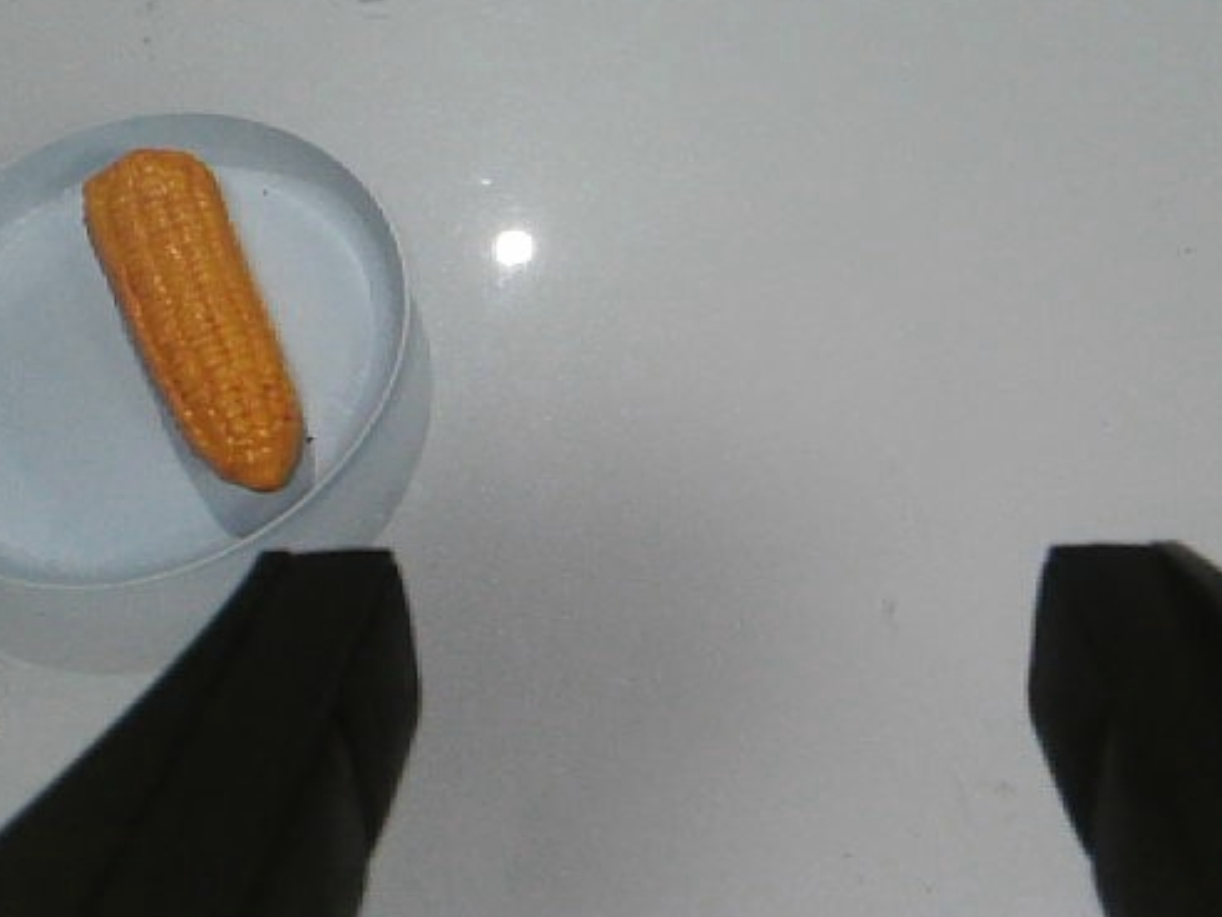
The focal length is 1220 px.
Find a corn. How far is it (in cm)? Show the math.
Position in the image: (167, 247)
Edge pixels: (131, 152), (262, 488)
Size in the image = √((262 − 131)² + (488 − 152)²) = 361 px
Physical size ≈ 12.9 cm
Distance from the camera = focal length × physical size / size in the image = 1220 × 12.9 / 361 = 43.6 cm
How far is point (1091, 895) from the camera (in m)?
0.368
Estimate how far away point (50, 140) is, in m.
0.485
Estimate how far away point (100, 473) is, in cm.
42.2
